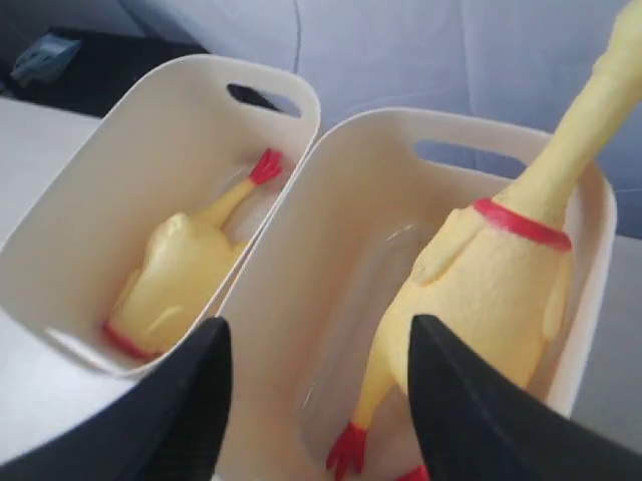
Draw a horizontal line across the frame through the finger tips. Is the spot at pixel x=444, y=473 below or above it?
below
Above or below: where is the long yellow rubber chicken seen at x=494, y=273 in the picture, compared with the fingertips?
above
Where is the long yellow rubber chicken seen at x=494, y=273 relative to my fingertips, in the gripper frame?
right by 9.2 cm, then down by 4.3 cm, then forward by 12.7 cm
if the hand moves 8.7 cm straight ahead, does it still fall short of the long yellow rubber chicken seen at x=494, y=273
yes
